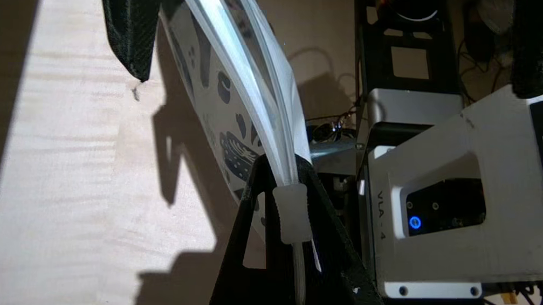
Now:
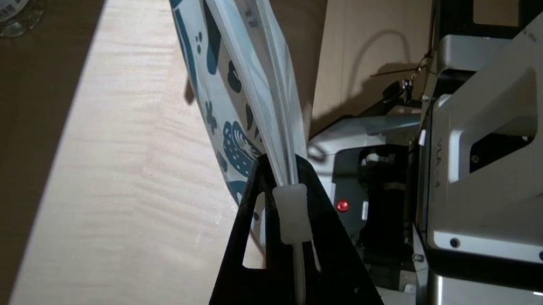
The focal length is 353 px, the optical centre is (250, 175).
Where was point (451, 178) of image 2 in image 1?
[397, 234]
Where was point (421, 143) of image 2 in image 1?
[361, 192]
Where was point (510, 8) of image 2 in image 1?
[421, 61]
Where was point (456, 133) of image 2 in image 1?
[397, 189]
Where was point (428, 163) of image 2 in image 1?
[370, 212]
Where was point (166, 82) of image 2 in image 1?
[112, 184]
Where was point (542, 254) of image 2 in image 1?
[472, 289]
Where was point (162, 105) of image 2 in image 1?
[110, 213]
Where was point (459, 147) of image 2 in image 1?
[400, 203]
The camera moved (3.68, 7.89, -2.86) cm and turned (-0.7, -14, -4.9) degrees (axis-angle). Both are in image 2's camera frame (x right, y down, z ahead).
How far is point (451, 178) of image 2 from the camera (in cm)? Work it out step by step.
In image 1: (397, 234)
Lens distortion: small
With the camera's turn undone = (397, 234) rotated by (0.7, 14, 4.9) degrees = (505, 256)
Parallax in y = 256 - 178 = 78 px
Pixels from centre = 256 - 175 = 81 px
Depth = (focal length × move down - pixels from centre × move ahead) / parallax = (353 × 7.89 - 81 × (-2.86)) / 78 = (2785.17 - (-231.66)) / 78 = 3016.83 / 78 = 38.7 cm
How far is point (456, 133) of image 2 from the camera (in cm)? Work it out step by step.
In image 1: (397, 189)
Lens distortion: small
With the camera's turn undone = (397, 189) rotated by (0.7, 14, 4.9) degrees = (510, 205)
Parallax in y = 205 - 133 = 72 px
Pixels from centre = 205 - 175 = 30 px
Depth = (focal length × move down - pixels from centre × move ahead) / parallax = (353 × 7.89 - 30 × (-2.86)) / 72 = (2785.17 - (-85.8)) / 72 = 2870.97 / 72 = 39.9 cm
